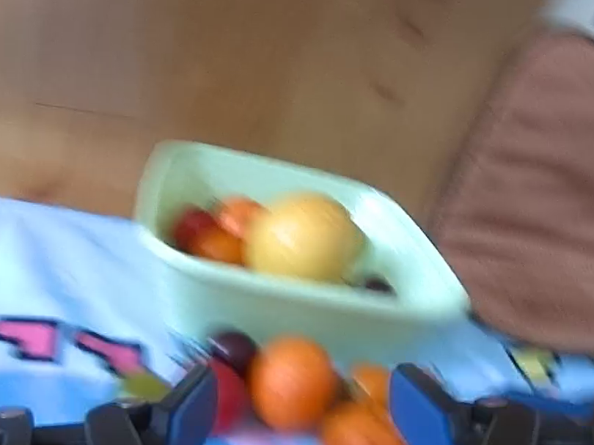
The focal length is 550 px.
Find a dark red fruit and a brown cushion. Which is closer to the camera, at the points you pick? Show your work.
Dark red fruit: pixel (236, 349), depth ~ 22.8 cm
Brown cushion: pixel (578, 174), depth ~ 47.0 cm
Comparison: 22.8 < 47.0
Closer to the camera: dark red fruit
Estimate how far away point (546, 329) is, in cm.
38.7
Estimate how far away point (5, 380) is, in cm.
19.6
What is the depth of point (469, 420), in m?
0.109
